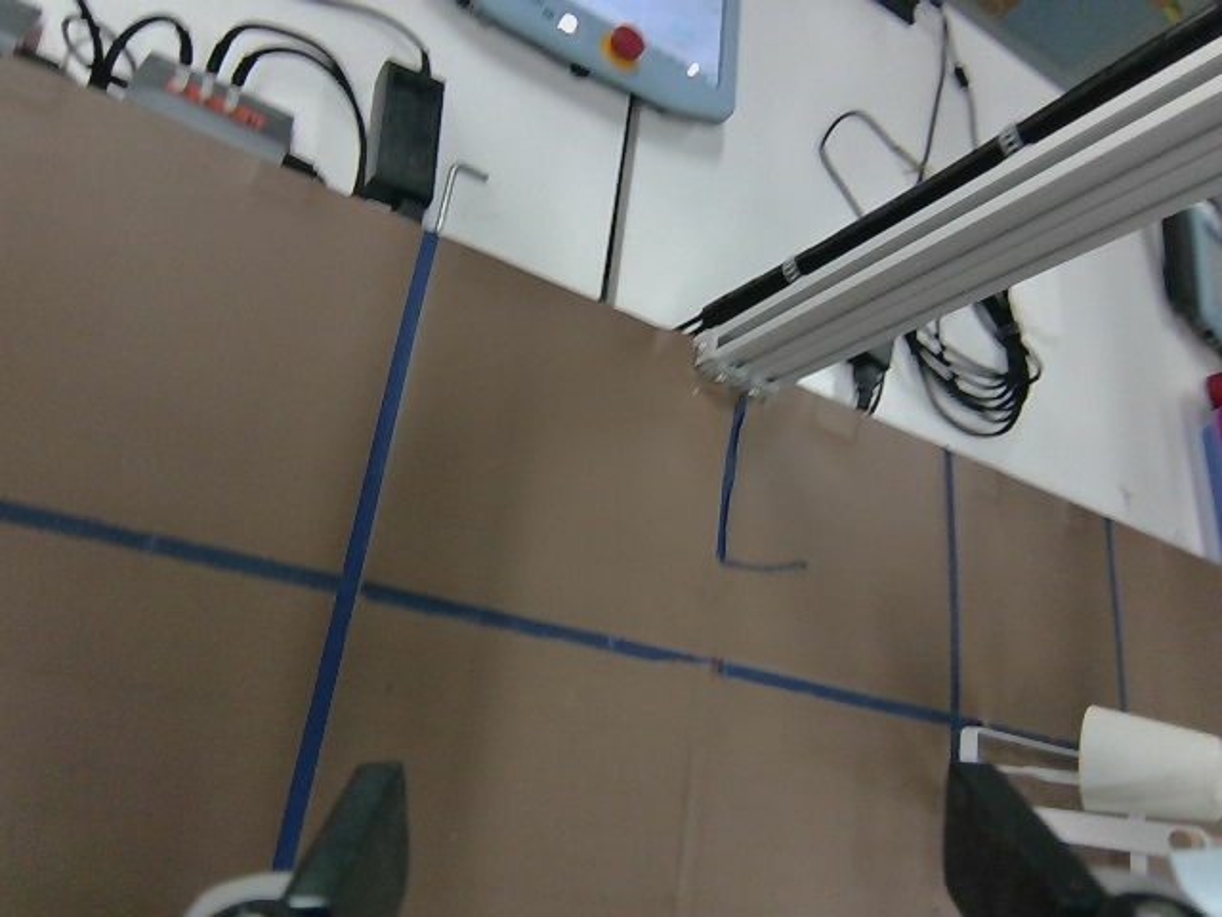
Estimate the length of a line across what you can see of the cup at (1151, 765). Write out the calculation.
Physical size ≈ 6.4 cm
Opposite edges: (1147, 814), (1156, 721)
Size in the image = √((1156 - 1147)² + (814 - 721)²) = 93 px
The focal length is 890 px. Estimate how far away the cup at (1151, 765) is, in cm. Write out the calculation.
Depth = focal length · physical size / size in the image = 890 · 6.4 / 93 = 61.2 cm
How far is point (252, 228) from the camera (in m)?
0.494
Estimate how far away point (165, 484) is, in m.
0.441
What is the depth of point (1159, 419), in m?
1.152
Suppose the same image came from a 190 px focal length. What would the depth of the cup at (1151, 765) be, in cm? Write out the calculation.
Depth = focal length · physical size / size in the image = 190 · 6.4 / 93 = 13.1 cm
